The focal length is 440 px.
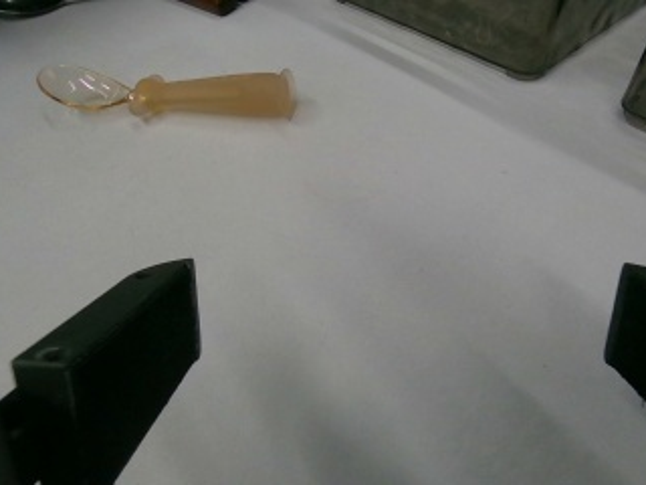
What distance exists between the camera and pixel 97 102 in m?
0.237

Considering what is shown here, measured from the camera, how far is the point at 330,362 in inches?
5.10

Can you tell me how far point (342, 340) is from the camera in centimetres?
13.3

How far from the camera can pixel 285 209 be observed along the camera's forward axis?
17.0 centimetres

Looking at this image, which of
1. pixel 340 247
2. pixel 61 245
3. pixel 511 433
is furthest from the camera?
pixel 61 245

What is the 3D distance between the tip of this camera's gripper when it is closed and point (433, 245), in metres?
0.043

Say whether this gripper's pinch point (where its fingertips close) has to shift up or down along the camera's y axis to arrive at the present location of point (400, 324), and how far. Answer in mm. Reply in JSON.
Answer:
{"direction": "down", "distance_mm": 18}

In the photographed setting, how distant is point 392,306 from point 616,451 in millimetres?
69

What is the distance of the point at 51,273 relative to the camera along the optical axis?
0.169m

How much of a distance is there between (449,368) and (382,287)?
3.3cm

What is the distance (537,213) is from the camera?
5.89 inches

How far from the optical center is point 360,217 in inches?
6.36

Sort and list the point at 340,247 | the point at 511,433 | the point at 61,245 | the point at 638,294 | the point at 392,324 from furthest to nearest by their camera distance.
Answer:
the point at 61,245
the point at 340,247
the point at 392,324
the point at 511,433
the point at 638,294

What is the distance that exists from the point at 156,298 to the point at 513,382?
94mm

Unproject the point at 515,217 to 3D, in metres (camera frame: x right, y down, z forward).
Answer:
(0.068, -0.009, 0.150)

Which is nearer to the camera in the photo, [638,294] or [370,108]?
[638,294]

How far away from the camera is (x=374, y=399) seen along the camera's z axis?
121 mm

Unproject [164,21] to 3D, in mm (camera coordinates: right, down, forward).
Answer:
(-101, -141, 288)

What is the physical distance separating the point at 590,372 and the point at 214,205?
141 mm

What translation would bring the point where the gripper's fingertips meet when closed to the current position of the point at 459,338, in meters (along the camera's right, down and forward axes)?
(0.023, 0.022, 0.016)

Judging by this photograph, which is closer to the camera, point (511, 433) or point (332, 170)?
point (511, 433)

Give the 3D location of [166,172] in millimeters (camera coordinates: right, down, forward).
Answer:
(-67, -30, 194)

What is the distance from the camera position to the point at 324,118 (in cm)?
20.1

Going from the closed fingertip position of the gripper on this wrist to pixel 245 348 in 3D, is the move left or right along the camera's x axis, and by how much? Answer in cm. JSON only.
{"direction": "left", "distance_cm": 4.1}

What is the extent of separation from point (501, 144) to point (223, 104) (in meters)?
0.125

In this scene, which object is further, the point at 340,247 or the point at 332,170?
the point at 332,170

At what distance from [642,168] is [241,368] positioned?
0.521ft
